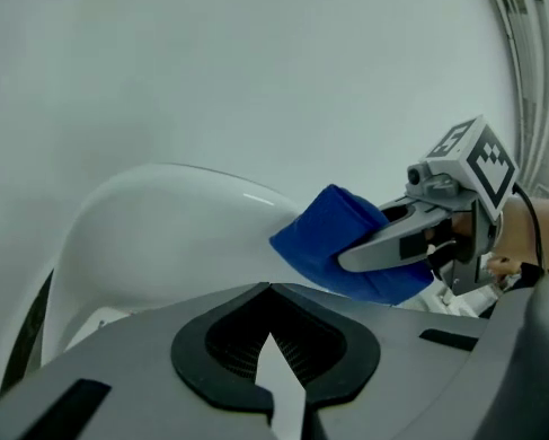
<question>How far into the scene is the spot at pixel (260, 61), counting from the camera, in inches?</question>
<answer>13.4</answer>
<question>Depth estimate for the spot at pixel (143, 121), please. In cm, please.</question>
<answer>34.6</answer>
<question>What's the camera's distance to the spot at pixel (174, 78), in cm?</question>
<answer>30.9</answer>
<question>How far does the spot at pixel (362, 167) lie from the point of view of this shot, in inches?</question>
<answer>25.0</answer>
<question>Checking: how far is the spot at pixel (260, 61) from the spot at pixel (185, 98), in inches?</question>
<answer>9.1</answer>
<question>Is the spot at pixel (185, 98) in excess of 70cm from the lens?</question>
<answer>nope</answer>
